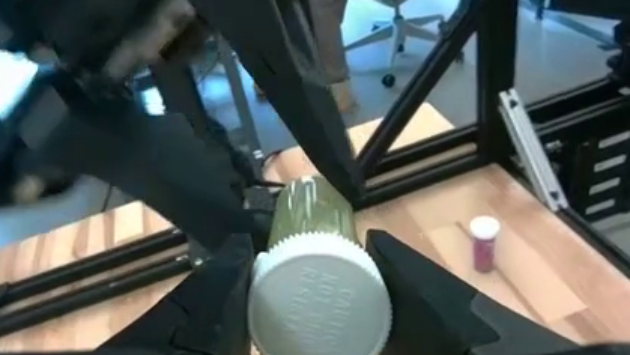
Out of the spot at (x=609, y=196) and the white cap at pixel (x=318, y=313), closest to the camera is the white cap at pixel (x=318, y=313).
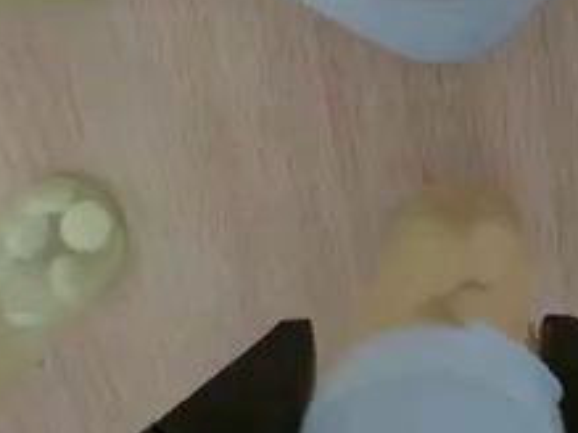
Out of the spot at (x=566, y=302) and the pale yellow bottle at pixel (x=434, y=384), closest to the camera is the pale yellow bottle at pixel (x=434, y=384).
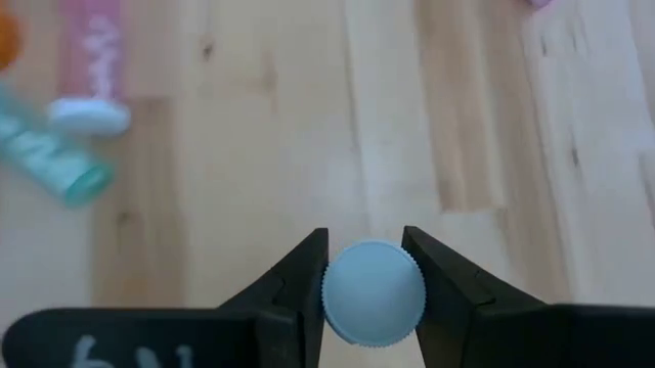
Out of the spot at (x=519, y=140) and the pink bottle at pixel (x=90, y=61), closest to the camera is the pink bottle at pixel (x=90, y=61).
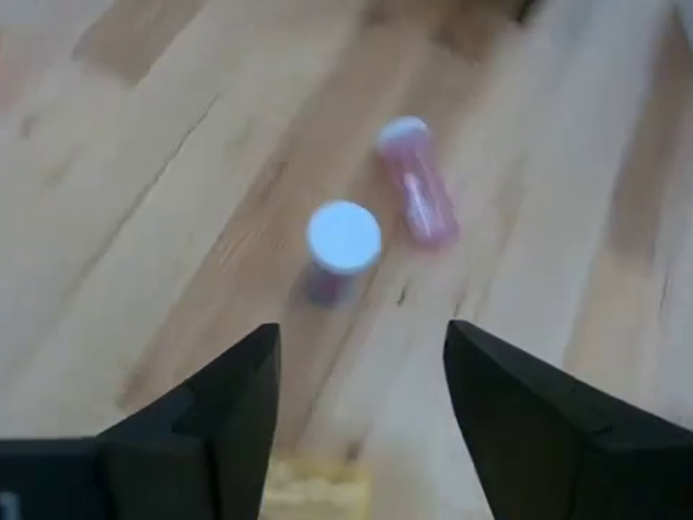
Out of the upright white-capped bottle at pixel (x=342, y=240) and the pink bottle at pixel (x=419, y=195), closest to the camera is the upright white-capped bottle.
